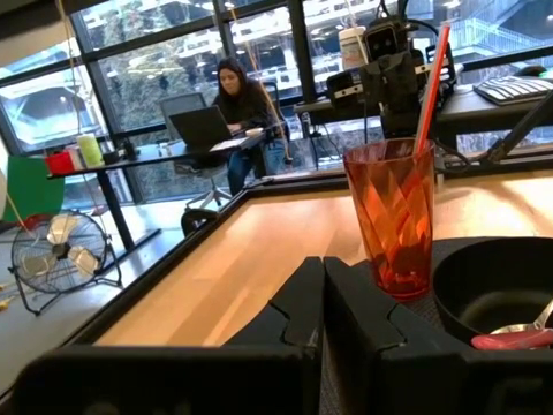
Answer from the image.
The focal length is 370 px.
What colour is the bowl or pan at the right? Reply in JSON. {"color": "black"}
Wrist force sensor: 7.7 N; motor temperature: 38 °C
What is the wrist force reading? The wrist force sensor reads 7.7 N.
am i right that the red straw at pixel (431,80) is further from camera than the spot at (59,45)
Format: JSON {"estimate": false}
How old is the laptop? Can't tell from the photo.
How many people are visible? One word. One
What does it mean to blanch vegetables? Boil briefly, then chill in ice water.
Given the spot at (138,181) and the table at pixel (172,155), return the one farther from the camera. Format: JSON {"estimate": "spot at (138,181)"}
